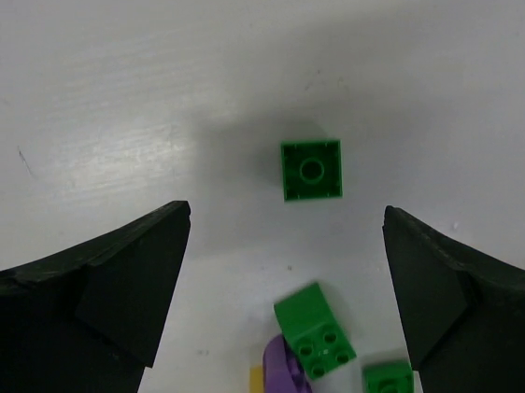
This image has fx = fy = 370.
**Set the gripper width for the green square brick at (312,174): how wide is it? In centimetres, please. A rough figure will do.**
approximately 3 cm

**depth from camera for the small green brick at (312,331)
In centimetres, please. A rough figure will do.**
approximately 21 cm

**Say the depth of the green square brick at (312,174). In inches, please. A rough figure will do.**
approximately 8 in

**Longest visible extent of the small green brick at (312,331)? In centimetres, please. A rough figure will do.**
approximately 5 cm

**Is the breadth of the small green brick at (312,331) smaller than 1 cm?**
no

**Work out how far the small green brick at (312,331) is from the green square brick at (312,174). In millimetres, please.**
approximately 93 mm

